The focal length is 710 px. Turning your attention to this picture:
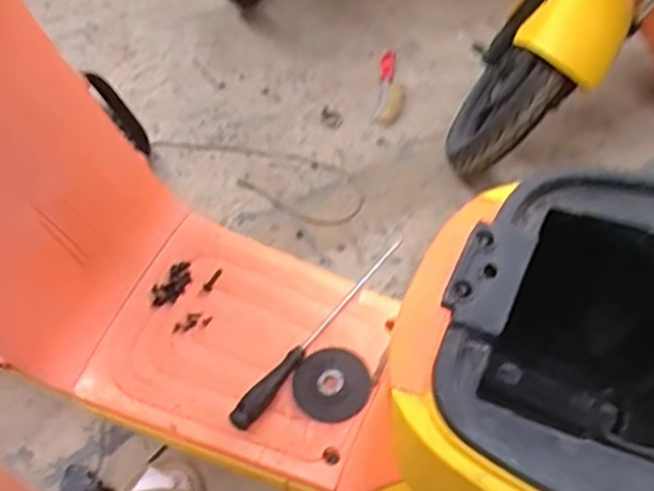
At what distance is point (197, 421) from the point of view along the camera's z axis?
0.781 meters

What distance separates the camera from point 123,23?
1.735 meters

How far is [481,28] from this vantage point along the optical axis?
187.1 cm

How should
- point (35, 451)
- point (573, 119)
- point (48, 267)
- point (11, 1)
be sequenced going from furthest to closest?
point (573, 119), point (35, 451), point (48, 267), point (11, 1)

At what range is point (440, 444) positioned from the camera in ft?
1.464

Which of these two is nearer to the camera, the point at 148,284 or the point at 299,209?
the point at 148,284

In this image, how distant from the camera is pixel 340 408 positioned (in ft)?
2.503

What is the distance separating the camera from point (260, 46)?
1.683m

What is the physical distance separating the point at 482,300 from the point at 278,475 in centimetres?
38.8

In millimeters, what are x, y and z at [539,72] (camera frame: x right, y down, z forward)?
(344, -278, 1163)

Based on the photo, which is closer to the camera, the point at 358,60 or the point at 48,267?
the point at 48,267

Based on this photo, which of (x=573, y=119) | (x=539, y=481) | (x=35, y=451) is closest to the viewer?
(x=539, y=481)

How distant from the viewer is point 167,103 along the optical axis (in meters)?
1.550

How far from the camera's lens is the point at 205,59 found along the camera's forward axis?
164.6 centimetres

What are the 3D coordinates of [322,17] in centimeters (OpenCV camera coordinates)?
(-0.9, -56.4, 181.0)

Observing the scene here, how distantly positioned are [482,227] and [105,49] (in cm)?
137.9

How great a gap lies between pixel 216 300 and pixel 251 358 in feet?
0.313

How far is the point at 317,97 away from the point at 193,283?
822mm

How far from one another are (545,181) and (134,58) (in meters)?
1.316

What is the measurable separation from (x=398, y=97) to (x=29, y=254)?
100.5 cm

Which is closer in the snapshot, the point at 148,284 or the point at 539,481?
the point at 539,481

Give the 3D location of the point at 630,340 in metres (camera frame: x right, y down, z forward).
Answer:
(0.271, 0.085, 0.622)

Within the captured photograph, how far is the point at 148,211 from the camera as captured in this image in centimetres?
89.7
